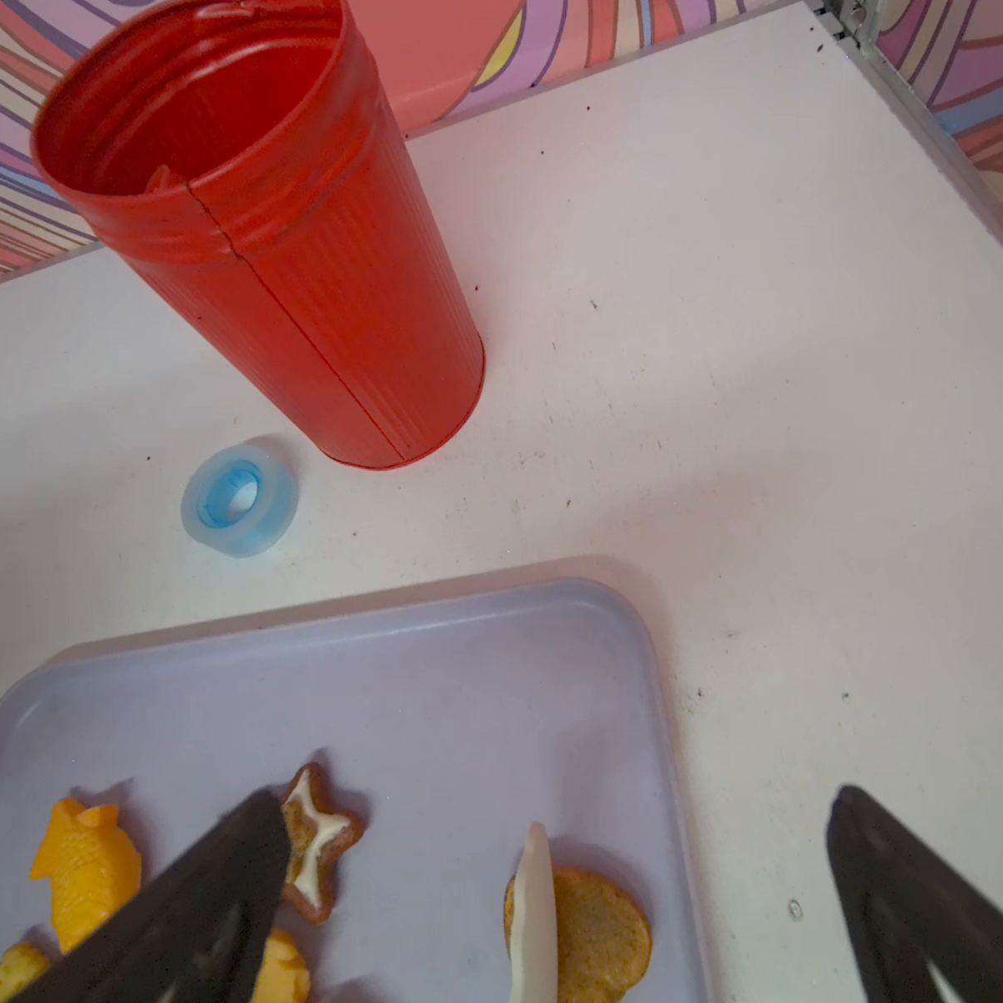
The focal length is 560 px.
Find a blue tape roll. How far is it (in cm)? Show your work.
Pixel: (238, 506)
Edge pixels: (192, 477), (290, 523)
Apparent size = sqrt((290 - 192)^2 + (523 - 477)^2) = 108 px
Actual size ≈ 5.9 cm
Distance = focal length * actual size / apparent size = 560 * 5.9 / 108 = 30.6 cm
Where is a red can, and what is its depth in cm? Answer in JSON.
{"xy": [216, 137], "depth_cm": 23.3}
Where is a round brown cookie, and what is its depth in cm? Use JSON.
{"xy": [606, 938], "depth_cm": 19.5}
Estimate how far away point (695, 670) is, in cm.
23.6
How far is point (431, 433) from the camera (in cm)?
28.7
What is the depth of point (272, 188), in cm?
17.0
